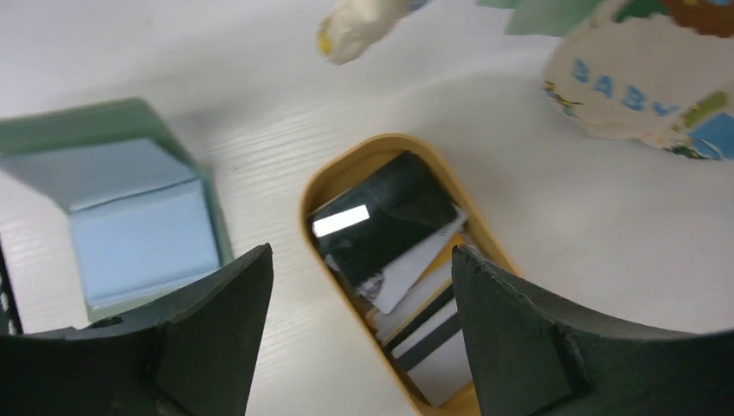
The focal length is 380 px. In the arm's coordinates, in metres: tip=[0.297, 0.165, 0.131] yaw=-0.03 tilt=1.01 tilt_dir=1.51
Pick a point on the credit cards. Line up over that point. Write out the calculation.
Credit cards: at (389, 235)
Going straight down, the gripper lands at: (355, 252)
Offset right in the picture ≈ 0.023 m
Offset up in the picture ≈ 0.011 m
Picture right, in the arm's axes = (cos(yaw), sin(yaw)) = (cos(-0.03), sin(-0.03)) = (1.000, -0.030)
Picture up, in the arm's axes = (-sin(yaw), cos(yaw)) = (0.030, 1.000)
Move = offset right · picture right + offset up · picture up = 0.023 · (1.000, -0.030) + 0.011 · (0.030, 1.000) = (0.023, 0.010) m
Target = tip + move = (0.297, 0.165) + (0.023, 0.010) = (0.320, 0.175) m
Length of the move = √(0.023² + 0.010²) = 0.025 m
Lined up already (within 0.02 m)? 0.025 ≥ 0.02, so no
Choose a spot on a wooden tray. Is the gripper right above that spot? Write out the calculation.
Wooden tray: at (305, 208)
Going straight down, the gripper lands at: (355, 252)
Offset right in the picture ≈ -0.032 m
Offset up in the picture ≈ 0.026 m
Picture right, in the arm's axes = (cos(yaw), sin(yaw)) = (cos(-0.03), sin(-0.03)) = (1.000, -0.030)
Picture up, in the arm's axes = (-sin(yaw), cos(yaw)) = (0.030, 1.000)
Move = offset right · picture right + offset up · picture up = -0.032 · (1.000, -0.030) + 0.026 · (0.030, 1.000) = (-0.031, 0.027) m
Target = tip + move = (0.297, 0.165) + (-0.031, 0.027) = (0.266, 0.192) m
Length of the move = √((-0.031)² + 0.027²) = 0.041 m
Lined up (within 0.02 m)? 0.041 ≥ 0.02, so no
